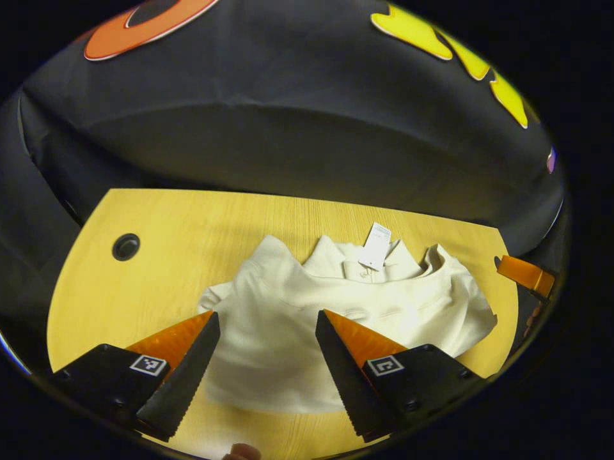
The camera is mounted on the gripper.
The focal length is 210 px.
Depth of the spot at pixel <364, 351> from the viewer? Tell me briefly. Seen from the camera, the spot at pixel <364, 351> lies at a depth of 3.4 inches.
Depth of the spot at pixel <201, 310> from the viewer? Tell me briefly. Seen from the camera, the spot at pixel <201, 310> lies at a depth of 7.9 inches.
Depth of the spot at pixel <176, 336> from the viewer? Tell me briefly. Seen from the camera, the spot at pixel <176, 336> lies at a depth of 3.4 inches.
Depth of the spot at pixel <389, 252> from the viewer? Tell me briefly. Seen from the camera, the spot at pixel <389, 252> lies at a depth of 12.0 inches.
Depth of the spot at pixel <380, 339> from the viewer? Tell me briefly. Seen from the camera, the spot at pixel <380, 339> lies at a depth of 3.9 inches.
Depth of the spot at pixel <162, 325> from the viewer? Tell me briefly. Seen from the camera, the spot at pixel <162, 325> lies at a depth of 7.0 inches.
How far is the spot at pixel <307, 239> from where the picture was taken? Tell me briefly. In this image, the depth of the spot at pixel <307, 239> is roughly 11.5 inches.
